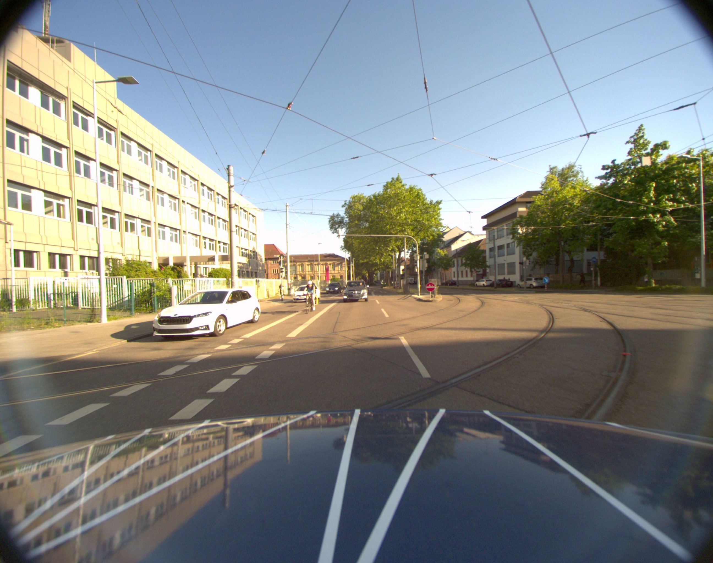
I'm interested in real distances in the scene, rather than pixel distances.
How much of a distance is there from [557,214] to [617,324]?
26.1 m

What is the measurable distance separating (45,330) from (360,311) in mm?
12694

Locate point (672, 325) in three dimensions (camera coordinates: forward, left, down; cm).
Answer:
(823, -1036, 134)

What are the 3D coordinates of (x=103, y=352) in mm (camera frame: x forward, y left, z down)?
(6509, 6616, 1764)

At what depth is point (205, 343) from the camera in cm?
720

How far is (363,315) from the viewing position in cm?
1173

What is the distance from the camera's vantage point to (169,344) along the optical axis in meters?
7.20

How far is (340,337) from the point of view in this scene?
24.3 ft

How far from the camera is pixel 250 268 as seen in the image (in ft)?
199

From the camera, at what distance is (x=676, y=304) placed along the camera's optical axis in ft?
43.6

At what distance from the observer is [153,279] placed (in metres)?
14.5

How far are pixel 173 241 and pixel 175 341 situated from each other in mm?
36504

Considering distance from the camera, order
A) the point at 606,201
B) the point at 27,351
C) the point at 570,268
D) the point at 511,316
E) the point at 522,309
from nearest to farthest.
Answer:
the point at 27,351 < the point at 511,316 < the point at 522,309 < the point at 606,201 < the point at 570,268

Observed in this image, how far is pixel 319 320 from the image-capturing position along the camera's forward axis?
10.7m

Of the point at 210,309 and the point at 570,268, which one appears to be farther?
the point at 570,268

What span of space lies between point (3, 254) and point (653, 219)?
5003 cm

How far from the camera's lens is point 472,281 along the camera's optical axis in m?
63.0

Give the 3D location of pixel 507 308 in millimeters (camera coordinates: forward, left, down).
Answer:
(13708, -8209, 1338)

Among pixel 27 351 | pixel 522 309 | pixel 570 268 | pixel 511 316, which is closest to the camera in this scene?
pixel 27 351

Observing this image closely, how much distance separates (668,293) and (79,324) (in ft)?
123

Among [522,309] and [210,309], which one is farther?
[522,309]

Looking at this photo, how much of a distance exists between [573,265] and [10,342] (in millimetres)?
51000

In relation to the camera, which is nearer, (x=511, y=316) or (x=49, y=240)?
(x=511, y=316)
